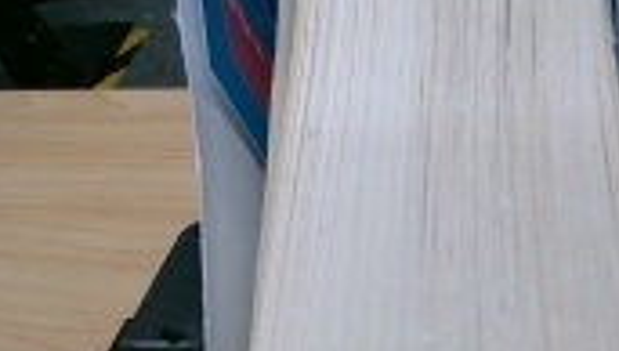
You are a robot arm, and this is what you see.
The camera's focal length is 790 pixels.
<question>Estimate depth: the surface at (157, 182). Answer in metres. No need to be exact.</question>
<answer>0.47 metres</answer>
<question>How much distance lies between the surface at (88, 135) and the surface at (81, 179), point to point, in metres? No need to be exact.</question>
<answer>0.04 metres</answer>
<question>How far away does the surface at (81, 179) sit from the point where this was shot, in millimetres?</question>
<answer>490 millimetres</answer>
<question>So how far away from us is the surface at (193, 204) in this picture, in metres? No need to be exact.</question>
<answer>0.44 metres</answer>
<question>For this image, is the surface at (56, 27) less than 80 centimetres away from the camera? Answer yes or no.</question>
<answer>no</answer>
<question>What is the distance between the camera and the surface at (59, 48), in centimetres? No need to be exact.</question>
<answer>168 centimetres</answer>
